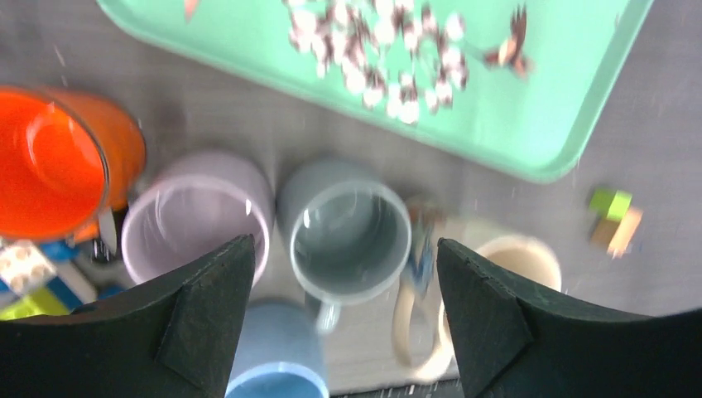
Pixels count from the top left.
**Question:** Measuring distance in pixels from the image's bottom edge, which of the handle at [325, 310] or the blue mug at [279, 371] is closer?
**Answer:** the blue mug

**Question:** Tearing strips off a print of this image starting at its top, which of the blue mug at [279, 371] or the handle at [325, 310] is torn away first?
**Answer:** the handle

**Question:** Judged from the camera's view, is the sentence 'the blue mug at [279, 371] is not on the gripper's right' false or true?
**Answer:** true

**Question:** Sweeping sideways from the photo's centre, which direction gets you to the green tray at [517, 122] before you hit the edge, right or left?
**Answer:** right

